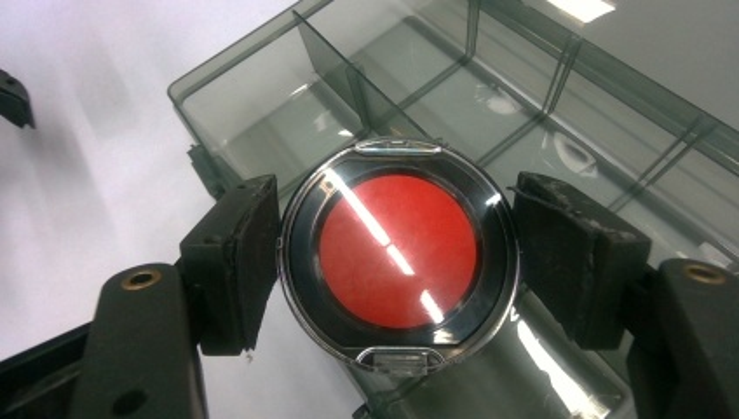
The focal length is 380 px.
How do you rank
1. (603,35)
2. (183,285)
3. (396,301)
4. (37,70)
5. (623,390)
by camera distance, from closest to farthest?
(183,285) → (396,301) → (623,390) → (603,35) → (37,70)

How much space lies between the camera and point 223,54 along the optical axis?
15.9cm

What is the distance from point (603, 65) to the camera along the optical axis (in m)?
0.130

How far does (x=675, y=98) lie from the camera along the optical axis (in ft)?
0.383

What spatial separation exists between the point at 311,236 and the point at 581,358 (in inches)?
4.01

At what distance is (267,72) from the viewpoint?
20.7 centimetres

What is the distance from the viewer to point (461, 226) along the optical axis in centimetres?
9.0

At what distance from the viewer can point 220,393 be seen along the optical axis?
0.471ft

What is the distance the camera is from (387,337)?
0.285 feet

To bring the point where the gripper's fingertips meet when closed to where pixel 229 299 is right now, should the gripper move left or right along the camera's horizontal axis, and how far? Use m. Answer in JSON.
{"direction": "left", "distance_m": 0.035}

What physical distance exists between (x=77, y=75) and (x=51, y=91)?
1.9 cm

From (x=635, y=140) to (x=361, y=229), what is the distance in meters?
0.127

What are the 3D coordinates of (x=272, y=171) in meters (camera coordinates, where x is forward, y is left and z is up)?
(0.180, 0.045, 0.018)

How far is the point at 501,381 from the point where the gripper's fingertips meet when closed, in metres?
0.063

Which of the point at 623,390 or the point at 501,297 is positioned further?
the point at 623,390

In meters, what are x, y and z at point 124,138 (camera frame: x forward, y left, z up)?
(0.208, 0.135, 0.040)

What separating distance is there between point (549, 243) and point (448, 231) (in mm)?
22

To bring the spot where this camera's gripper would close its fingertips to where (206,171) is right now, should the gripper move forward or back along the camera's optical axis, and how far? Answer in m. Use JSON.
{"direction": "forward", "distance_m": 0.035}

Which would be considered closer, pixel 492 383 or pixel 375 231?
pixel 375 231

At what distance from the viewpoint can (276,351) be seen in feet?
0.480

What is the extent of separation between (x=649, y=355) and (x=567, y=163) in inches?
4.24

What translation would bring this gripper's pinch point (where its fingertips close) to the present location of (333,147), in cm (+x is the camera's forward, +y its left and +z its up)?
(6.7, 2.5, 3.8)

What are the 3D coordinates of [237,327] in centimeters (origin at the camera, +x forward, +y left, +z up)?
(7.2, 2.5, -2.2)

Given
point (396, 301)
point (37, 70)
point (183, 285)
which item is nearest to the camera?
point (183, 285)

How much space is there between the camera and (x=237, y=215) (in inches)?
3.05

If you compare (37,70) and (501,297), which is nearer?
(501,297)

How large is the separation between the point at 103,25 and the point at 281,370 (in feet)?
0.871
